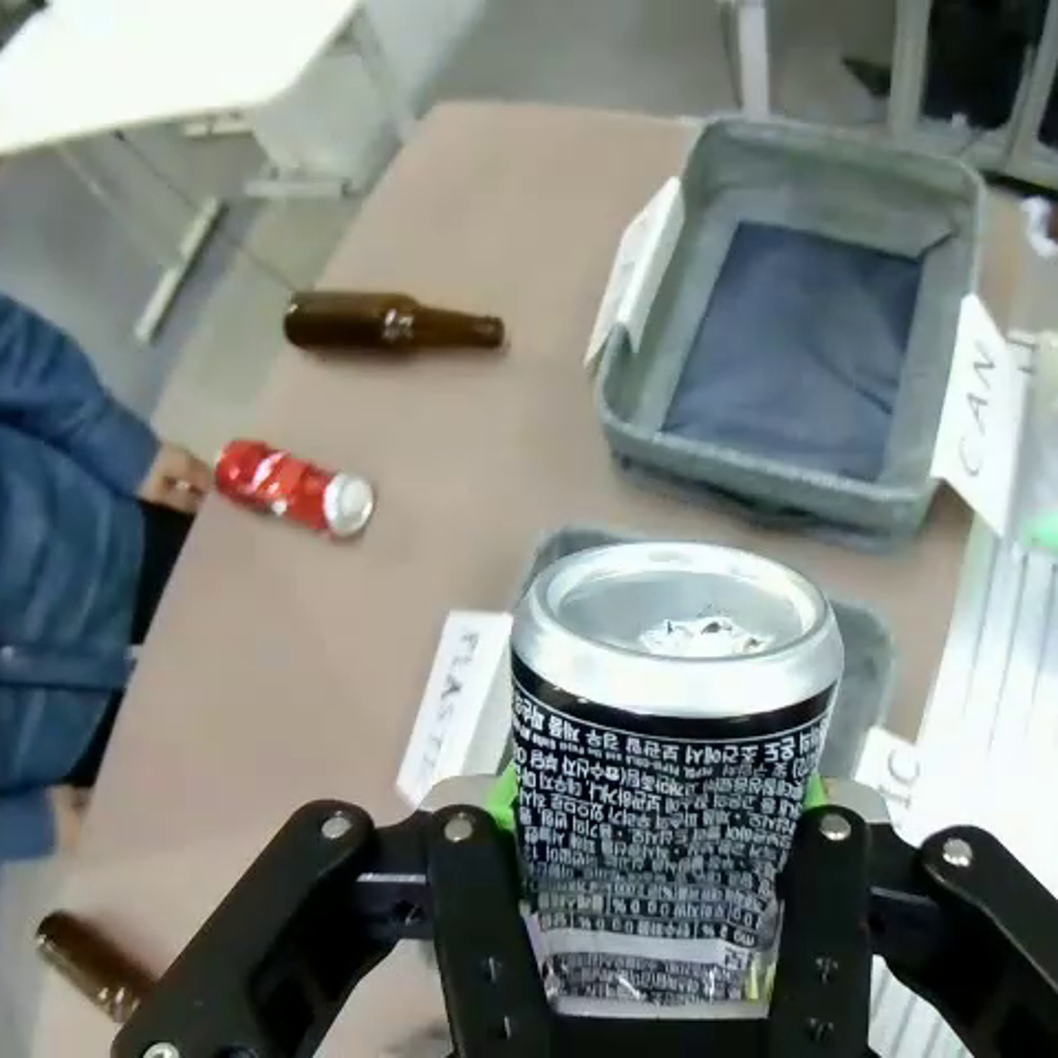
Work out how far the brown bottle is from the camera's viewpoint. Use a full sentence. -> From the viewpoint of this photo, the brown bottle is 611 mm away.
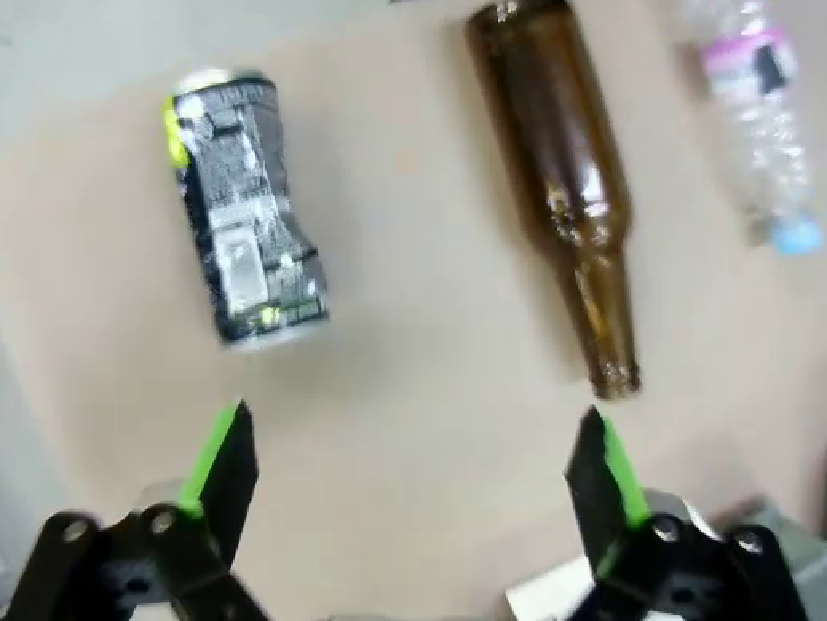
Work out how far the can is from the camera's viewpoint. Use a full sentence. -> From the viewpoint of this photo, the can is 234 mm away.
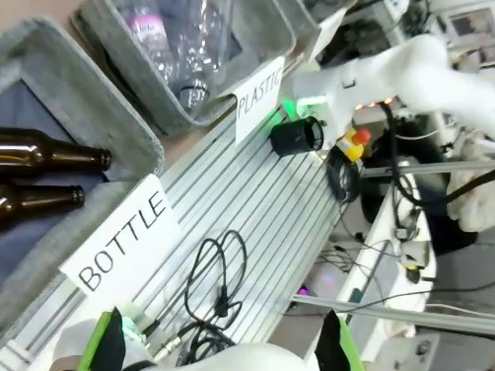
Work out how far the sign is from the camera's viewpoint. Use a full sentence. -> From the viewpoint of this photo, the sign is 346 mm away.
